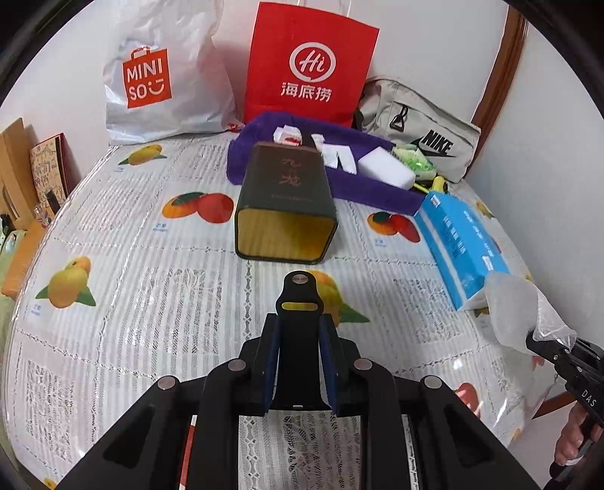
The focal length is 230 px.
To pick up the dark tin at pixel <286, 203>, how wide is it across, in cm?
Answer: 7.5 cm
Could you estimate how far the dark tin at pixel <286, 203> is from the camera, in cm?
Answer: 17.1 cm
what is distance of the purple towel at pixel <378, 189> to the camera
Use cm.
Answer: 28.3 cm
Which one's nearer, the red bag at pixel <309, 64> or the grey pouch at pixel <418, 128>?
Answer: the red bag
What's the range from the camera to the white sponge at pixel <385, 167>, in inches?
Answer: 12.2 in
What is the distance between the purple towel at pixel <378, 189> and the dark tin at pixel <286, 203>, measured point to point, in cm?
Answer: 16.8 cm
